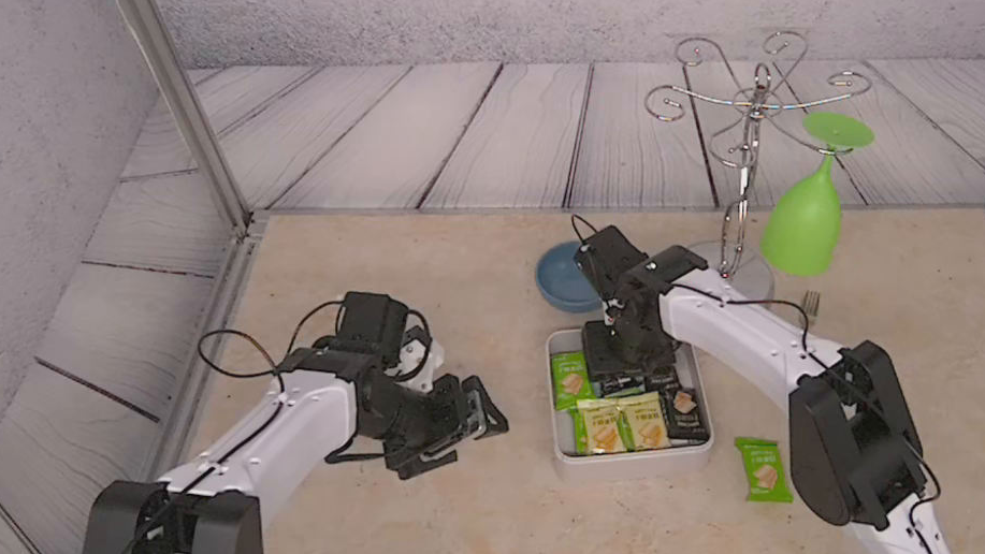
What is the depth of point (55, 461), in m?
0.84
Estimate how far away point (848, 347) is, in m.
0.66
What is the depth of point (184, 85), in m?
1.08
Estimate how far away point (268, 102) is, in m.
1.12
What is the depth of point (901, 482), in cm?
65.2
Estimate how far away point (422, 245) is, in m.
1.21
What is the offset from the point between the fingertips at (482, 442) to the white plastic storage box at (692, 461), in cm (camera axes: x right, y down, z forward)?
23.9, 3.4, 6.1
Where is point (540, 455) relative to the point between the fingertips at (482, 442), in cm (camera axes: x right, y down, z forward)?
6.0, 3.2, 7.9
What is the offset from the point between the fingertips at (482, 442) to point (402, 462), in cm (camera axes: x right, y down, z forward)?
-7.1, 0.2, -8.1
